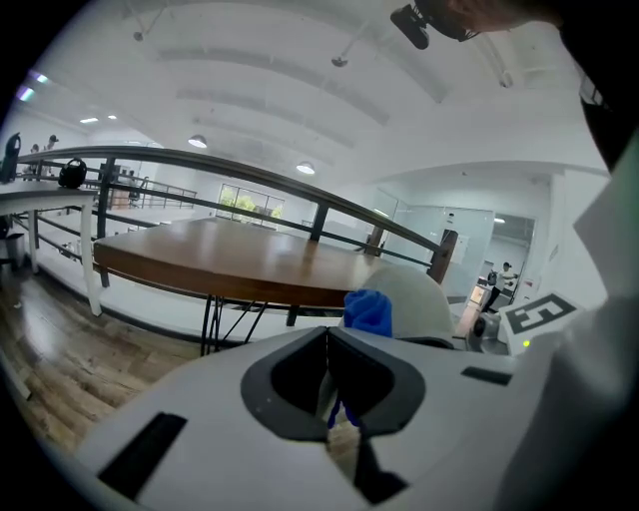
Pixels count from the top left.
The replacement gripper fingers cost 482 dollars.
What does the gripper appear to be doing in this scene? It seems to be handling or reaching for a crumpled blue item near a table.
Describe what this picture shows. A fisheye view past a black-fingered gripper shows a brown wooden table beside a dark railing in a bright white indoor space, with a crumpled blue item near a pale rounded object.
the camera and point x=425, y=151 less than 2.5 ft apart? No
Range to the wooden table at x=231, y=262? The depth is 0.6 ft.
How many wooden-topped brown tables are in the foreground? One
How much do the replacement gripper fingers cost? 482 dollars
